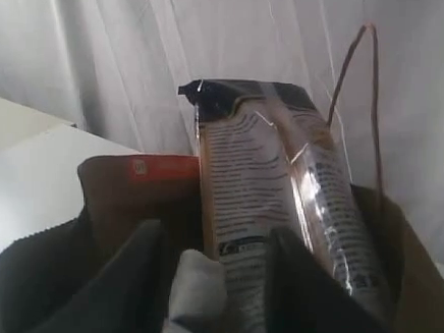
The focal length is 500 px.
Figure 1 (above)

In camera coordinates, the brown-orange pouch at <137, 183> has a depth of 257 mm.
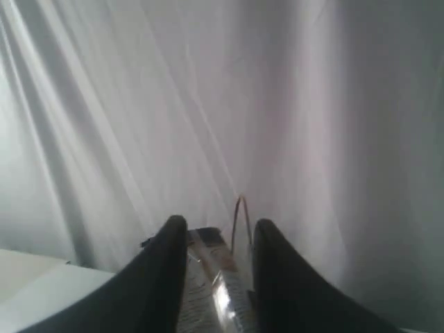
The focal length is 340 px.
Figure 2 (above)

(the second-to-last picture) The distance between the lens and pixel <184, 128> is 980 mm.
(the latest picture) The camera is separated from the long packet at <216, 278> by 316 mm.
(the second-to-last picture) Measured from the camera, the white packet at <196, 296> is 193 mm away.
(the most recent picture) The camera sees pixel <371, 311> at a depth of 628 mm.
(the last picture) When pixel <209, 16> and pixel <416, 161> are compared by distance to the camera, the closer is pixel <416, 161>.
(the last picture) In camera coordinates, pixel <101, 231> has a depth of 1107 mm.
